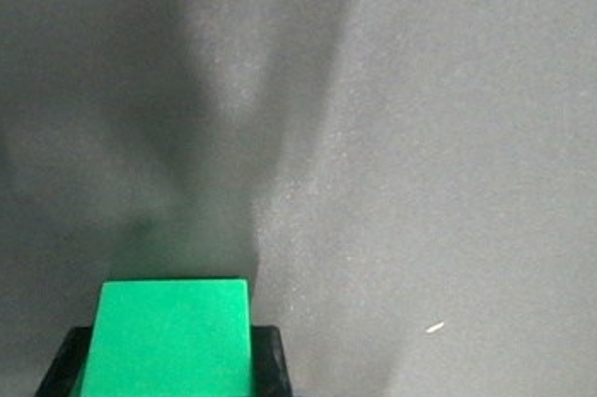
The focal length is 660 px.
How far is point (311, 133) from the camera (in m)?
0.146
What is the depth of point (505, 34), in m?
0.138
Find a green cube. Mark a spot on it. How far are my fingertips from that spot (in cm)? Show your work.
Where the fingertips would meet: pixel (175, 393), depth ≈ 16.4 cm
Green cube: pixel (168, 382), depth ≈ 13.2 cm
Forward = object depth - fingertip depth = 13.2 - 16.4 = -3.2 cm
Right of the fingertips ≈ 0.1 cm
Down from the fingertips ≈ -1.4 cm
Straight-line distance = √(forward² + right² + down²) = √((-3.2)² + 0.1² + (-1.4)²) = 3.5 cm
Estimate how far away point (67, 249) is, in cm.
15.4
